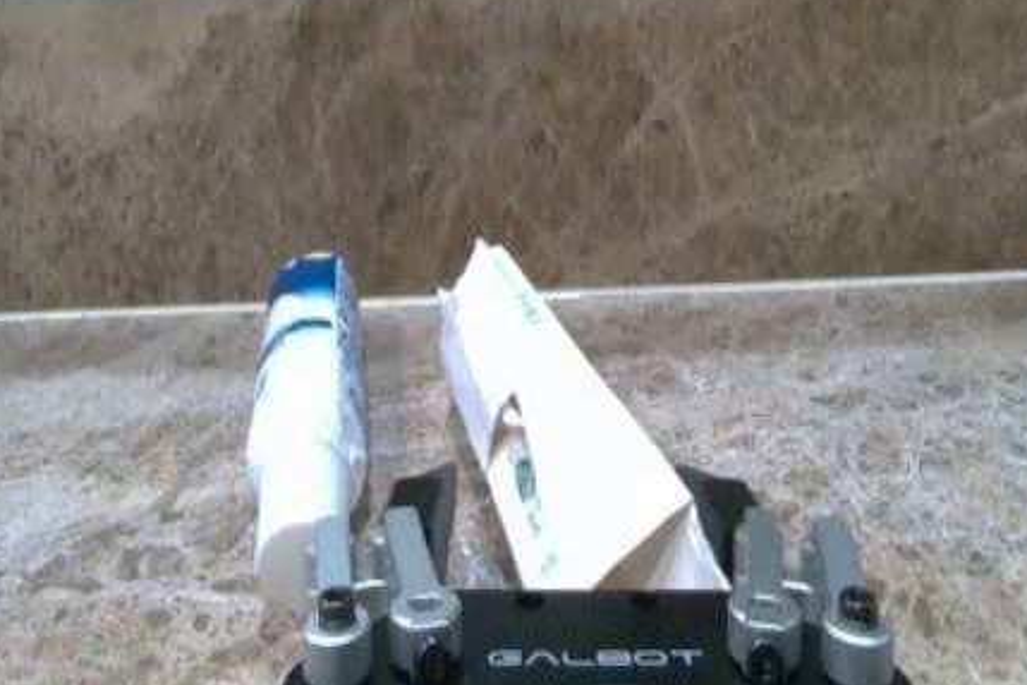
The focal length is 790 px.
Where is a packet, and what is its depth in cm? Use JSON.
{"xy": [556, 437], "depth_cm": 21.4}
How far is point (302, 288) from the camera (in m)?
0.307
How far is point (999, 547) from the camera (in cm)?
23.3
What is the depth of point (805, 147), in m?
0.352
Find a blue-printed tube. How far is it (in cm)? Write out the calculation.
Location: (307, 422)
Edge pixels: (250, 427), (367, 427)
Apparent span = 367 − 250 = 117 px
Physical span ≈ 3.7 cm
Distance = focal length × physical span ÷ apparent span = 790 × 3.7 ÷ 117 = 25.0 cm
